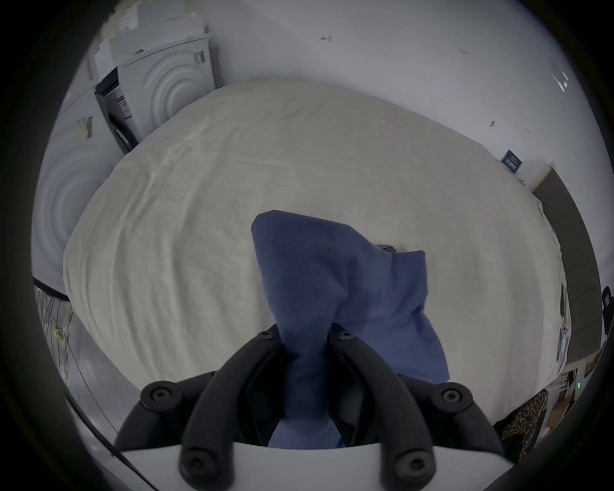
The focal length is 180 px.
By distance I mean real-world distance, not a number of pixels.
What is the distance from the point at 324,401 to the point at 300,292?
0.213 feet

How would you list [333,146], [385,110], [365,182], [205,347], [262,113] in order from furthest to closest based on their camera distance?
[385,110] → [262,113] → [333,146] → [365,182] → [205,347]

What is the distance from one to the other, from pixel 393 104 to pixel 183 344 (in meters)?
1.06

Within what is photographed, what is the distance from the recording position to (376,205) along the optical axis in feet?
0.91

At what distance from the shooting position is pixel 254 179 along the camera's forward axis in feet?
0.93

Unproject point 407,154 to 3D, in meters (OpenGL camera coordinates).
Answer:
(0.245, 0.225, -0.364)

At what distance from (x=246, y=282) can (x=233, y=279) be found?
0.02 m

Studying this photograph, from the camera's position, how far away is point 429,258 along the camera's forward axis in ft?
0.80

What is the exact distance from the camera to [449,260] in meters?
0.24

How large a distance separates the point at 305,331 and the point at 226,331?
0.447 ft

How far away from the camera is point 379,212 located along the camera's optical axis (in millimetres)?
271

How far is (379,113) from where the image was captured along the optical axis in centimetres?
48.7

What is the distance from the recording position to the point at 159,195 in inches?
10.07

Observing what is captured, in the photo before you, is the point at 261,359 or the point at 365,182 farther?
the point at 365,182

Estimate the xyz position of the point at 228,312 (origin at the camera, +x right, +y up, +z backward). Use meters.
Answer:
(-0.093, -0.078, -0.190)

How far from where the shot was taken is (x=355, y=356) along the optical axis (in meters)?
0.07

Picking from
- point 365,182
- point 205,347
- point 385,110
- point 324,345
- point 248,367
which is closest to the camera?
point 248,367

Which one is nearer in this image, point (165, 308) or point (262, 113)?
point (165, 308)

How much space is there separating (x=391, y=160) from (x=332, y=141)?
13.5cm

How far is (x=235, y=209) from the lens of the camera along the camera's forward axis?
0.25 meters

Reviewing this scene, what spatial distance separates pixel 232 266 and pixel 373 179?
0.904 ft

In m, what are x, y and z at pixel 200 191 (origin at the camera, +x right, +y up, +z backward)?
(-0.182, 0.092, -0.265)

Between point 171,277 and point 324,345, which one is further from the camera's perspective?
point 171,277
